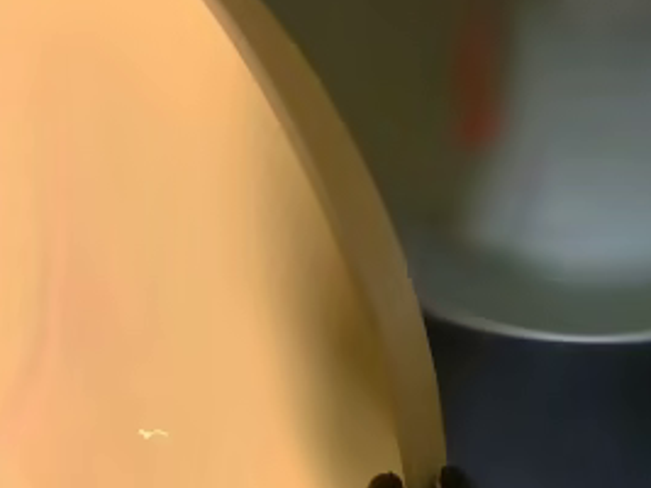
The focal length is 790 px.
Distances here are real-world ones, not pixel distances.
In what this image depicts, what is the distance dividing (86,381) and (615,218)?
13.2 centimetres

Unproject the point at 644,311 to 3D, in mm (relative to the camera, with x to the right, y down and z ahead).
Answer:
(83, 17, 198)

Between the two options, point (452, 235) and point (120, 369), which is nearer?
point (120, 369)

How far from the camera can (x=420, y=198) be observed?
0.650 ft

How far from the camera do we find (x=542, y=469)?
0.209 meters

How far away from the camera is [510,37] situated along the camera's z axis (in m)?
0.191

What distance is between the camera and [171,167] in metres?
0.108

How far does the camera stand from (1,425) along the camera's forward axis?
0.143 metres

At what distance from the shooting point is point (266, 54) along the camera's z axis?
0.094 meters

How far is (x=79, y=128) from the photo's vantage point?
0.114m

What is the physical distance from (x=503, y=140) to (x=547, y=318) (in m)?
0.047

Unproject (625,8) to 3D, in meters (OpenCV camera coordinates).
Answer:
(0.073, -0.058, 0.187)

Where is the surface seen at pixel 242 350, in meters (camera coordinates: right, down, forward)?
(-0.011, 0.015, 0.112)

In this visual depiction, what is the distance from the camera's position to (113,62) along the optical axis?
0.351 ft

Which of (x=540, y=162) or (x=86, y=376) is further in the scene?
(x=540, y=162)

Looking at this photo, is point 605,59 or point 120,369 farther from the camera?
point 605,59

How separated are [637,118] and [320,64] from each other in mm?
80

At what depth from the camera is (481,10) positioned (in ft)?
0.625

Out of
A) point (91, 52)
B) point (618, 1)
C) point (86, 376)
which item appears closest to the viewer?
point (91, 52)

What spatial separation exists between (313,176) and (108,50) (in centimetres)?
3.6

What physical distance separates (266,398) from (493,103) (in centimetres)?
11.1

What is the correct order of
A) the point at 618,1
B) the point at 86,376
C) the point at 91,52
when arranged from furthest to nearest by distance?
the point at 618,1 > the point at 86,376 > the point at 91,52
